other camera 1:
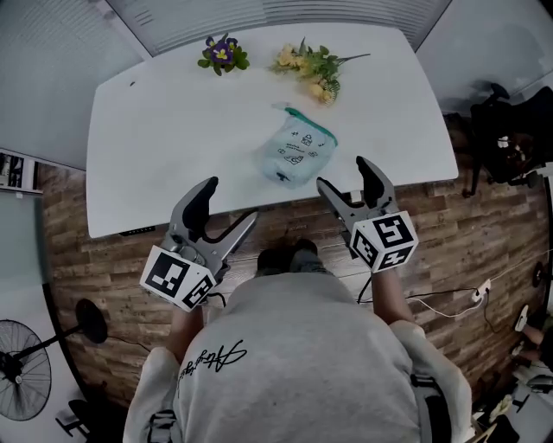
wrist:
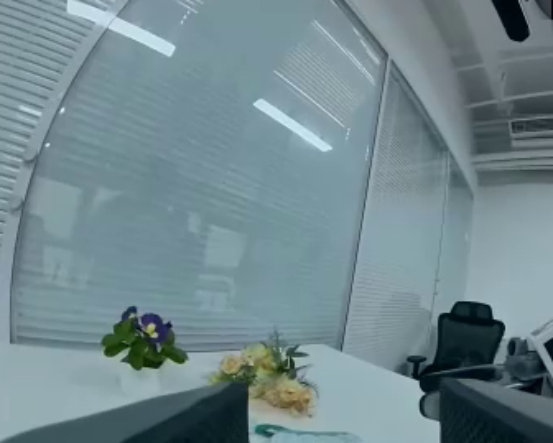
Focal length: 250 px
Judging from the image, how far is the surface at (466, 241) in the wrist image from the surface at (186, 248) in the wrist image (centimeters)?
271.9 cm
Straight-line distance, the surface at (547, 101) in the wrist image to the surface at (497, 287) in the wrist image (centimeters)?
221.5 cm
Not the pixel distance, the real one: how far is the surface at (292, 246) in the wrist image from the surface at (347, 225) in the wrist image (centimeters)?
30.4 cm
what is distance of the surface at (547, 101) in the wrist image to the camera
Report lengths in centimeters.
157.2 cm
